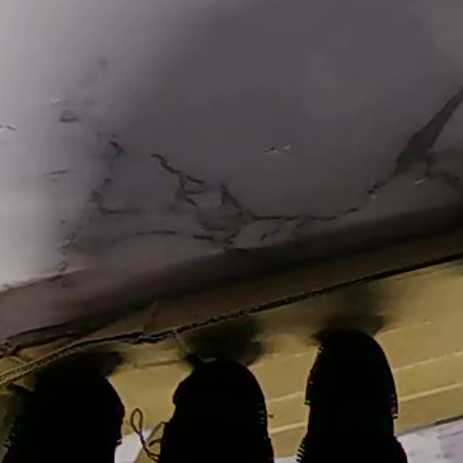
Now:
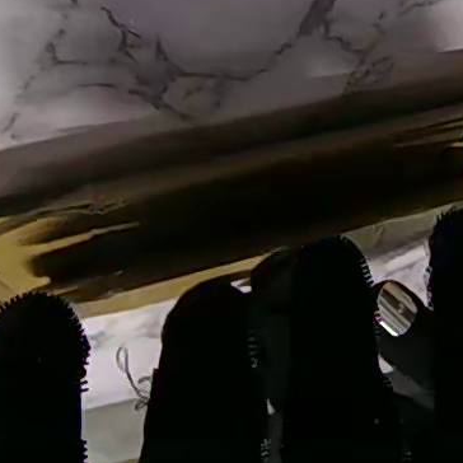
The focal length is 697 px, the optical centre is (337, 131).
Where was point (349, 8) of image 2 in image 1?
[456, 141]
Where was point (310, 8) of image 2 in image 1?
[409, 143]
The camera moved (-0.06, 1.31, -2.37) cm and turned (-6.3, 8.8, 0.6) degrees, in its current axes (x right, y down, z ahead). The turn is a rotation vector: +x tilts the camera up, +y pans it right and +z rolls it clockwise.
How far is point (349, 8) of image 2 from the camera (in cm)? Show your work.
In image 1: (456, 141)
Lens distortion: small
Without the rotation = (456, 141) rotated by (6.3, -8.8, -0.6) degrees = (348, 64)
Disparity in y = 64 - 8 = 56 px
Pixels from centre = 64 - 131 = -67 px
Depth = (focal length * move down - pixels from centre * move ahead) / disparity = (697 * 1.31 - (-67) * (-2.37)) / 56 = (913.07 - 158.79) / 56 = 754.28 / 56 = 13.5 cm
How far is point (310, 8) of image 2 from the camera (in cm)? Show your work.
In image 1: (409, 143)
Lens distortion: small
Without the rotation = (409, 143) rotated by (6.3, -8.8, -0.6) degrees = (301, 66)
Disparity in y = 66 - 8 = 58 px
Pixels from centre = 66 - 131 = -65 px
Depth = (focal length * move down - pixels from centre * move ahead) / disparity = (697 * 1.31 - (-65) * (-2.37)) / 58 = (913.07 - 154.05) / 58 = 759.02 / 58 = 13.1 cm
